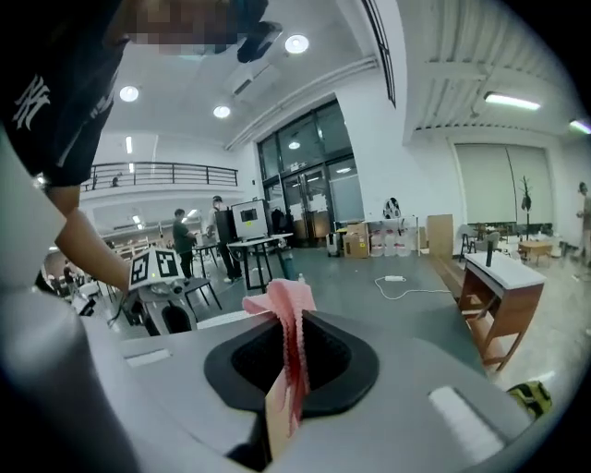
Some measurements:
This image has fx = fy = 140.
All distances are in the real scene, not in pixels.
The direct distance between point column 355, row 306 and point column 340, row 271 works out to 1.04m.
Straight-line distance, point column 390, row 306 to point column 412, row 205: 2.68m.
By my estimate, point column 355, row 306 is 1.35m from the camera.
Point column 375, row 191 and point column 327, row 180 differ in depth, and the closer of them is point column 375, row 191.
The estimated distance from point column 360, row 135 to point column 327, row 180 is 1.57m.
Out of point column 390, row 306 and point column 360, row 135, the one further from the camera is point column 360, row 135.
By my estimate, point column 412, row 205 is 2.62m from the camera.
